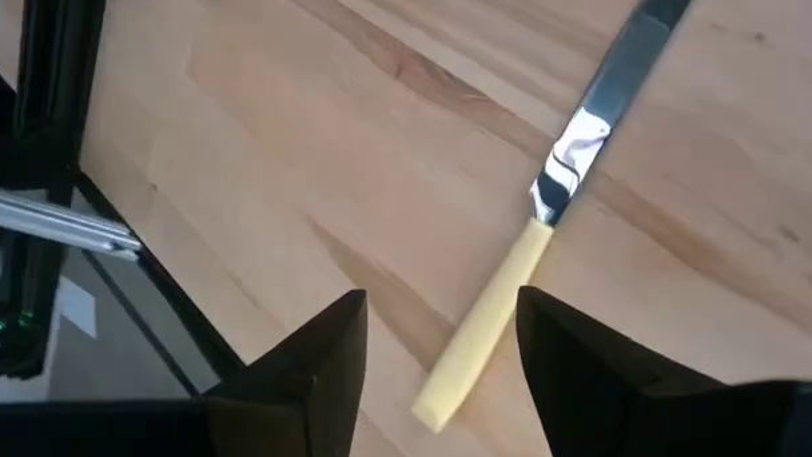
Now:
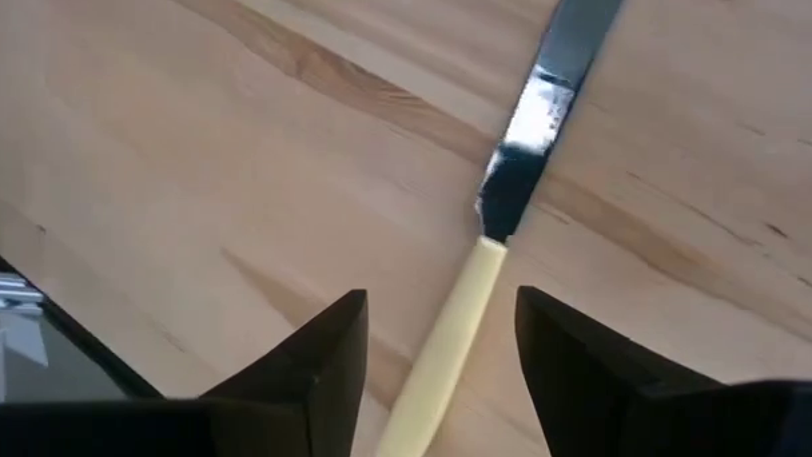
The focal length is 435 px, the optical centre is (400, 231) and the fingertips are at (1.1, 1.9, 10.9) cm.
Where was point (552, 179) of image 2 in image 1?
[598, 176]
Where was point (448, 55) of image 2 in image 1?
[522, 68]
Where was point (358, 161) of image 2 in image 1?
[436, 149]
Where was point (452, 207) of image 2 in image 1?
[509, 194]
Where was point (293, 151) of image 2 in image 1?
[382, 138]
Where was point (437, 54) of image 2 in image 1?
[514, 67]
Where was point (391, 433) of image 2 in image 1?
[429, 391]
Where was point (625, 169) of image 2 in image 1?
[660, 171]
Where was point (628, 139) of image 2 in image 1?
[666, 147]
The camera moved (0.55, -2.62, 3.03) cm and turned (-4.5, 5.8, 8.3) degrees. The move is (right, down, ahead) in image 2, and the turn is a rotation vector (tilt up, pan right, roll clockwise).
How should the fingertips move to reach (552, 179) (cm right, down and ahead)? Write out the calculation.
Match in image 1: (598, 176)
Lens distortion: small
Without the rotation = (598, 176) rotated by (4.5, -5.8, -8.3) degrees = (538, 119)
Shift in y = 119 − 179 = -60 px
Pixels from centre = 119 − 231 = -112 px
Depth = (focal length × move down − pixels from centre × move ahead) / shift = (435 × (-2.62) − (-112) × 3.03) / (-60) = (-1139.7 − (-339.36)) / (-60) = -800.34 / (-60) = 13.3 cm
Right of the camera = (x − centre x) × depth / focal length = (552 − 400) × 13.3 / 435 = 4.6 cm
Down from the camera = (y − centre y) × depth / focal length = (179 − 231) × 13.3 / 435 = -1.6 cm
From the fingertips = (right, down, depth) − fingertips = (4.6, -1.6, 13.3) − (1.1, 1.9, 10.9) = (3.5, -3.5, 2.4) cm
Would closing now pinch that exact spot? no
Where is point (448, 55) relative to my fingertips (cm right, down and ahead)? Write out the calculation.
Match in image 1: (522, 68)
Lens distortion: small
Without the rotation = (522, 68) rotated by (4.5, -5.8, -8.3) degrees = (452, 19)
Shift in y = 19 − 55 = -36 px
Pixels from centre = 19 − 231 = -212 px
Depth = (focal length × move down − pixels from centre × move ahead) / shift = (435 × (-2.62) − (-212) × 3.03) / (-36) = (-1139.7 − (-642.36)) / (-36) = -497.34 / (-36) = 13.8 cm
Right of the camera = (x − centre x) × depth / focal length = (448 − 400) × 13.8 / 435 = 1.5 cm
Down from the camera = (y − centre y) × depth / focal length = (55 − 231) × 13.8 / 435 = -5.6 cm
From the fingertips = (right, down, depth) − fingertips = (1.5, -5.6, 13.8) − (1.1, 1.9, 10.9) = (0.4, -7.5, 2.9) cm
Would closing now pinch that exact spot? no
